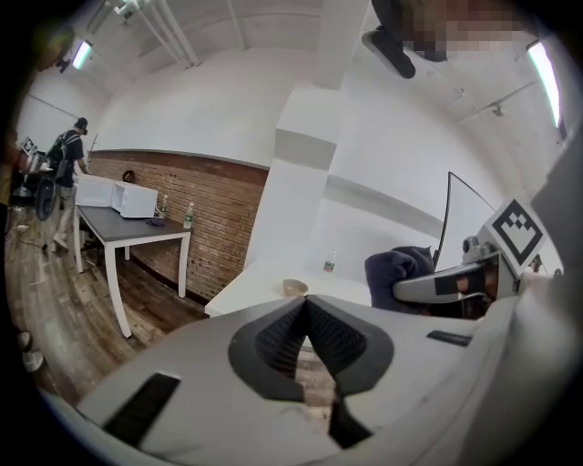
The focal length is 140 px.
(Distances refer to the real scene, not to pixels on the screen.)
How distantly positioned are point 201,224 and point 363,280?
59.07 inches

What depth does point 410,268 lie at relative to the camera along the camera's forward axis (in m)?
0.129

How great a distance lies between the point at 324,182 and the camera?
2.894 feet

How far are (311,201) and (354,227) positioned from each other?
0.441 metres

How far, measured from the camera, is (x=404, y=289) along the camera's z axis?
0.117m

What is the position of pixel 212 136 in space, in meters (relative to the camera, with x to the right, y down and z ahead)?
(-0.721, -0.784, 0.905)

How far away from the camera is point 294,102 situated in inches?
27.91

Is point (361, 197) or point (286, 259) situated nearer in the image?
point (286, 259)

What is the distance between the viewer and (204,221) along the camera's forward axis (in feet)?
3.521

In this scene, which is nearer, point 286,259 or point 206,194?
point 286,259

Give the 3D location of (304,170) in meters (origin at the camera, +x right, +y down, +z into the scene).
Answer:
(0.039, -0.395, 0.876)

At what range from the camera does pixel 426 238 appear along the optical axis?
1.069 m

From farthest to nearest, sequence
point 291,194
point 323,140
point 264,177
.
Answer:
1. point 264,177
2. point 291,194
3. point 323,140

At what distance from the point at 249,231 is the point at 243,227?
0.056 m

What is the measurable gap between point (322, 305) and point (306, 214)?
0.816 meters

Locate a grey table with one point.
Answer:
[136,228]

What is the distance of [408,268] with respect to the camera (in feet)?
0.423

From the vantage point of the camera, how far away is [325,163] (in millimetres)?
855
